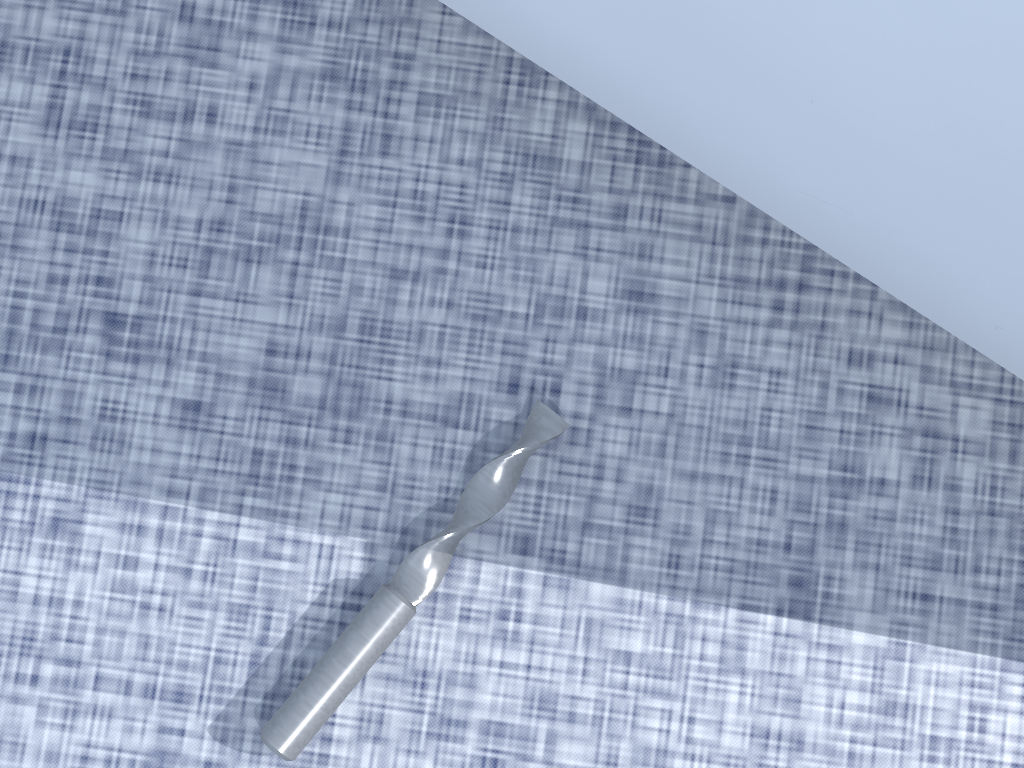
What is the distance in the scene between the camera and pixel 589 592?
1.134 ft

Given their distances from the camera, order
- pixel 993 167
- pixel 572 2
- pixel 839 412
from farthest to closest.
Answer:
pixel 839 412
pixel 572 2
pixel 993 167

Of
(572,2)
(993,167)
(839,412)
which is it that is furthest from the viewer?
(839,412)

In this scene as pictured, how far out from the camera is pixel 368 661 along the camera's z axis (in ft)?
1.101

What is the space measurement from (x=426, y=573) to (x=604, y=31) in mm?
115

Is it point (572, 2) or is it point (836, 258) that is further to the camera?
point (836, 258)

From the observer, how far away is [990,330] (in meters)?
0.338

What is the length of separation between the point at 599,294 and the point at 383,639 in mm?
86

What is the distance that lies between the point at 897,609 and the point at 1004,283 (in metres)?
0.075

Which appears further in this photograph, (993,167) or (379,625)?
(379,625)

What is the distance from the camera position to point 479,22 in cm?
36.2

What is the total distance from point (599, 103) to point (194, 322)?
10.0cm

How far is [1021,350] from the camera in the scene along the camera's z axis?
0.337 meters

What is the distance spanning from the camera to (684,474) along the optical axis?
1.147ft

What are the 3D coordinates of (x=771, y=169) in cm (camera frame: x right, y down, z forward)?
(5.2, -4.3, 33.3)

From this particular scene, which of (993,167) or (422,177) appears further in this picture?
(422,177)

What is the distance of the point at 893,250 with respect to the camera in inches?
13.04

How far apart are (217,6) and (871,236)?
151 mm

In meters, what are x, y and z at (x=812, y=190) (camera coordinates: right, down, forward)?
(0.060, -0.039, 0.329)

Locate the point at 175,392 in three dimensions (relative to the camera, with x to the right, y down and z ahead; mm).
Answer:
(-72, 2, 352)

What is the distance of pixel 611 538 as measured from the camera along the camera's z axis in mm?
347

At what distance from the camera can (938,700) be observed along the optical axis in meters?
0.342

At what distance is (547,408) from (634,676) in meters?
0.058
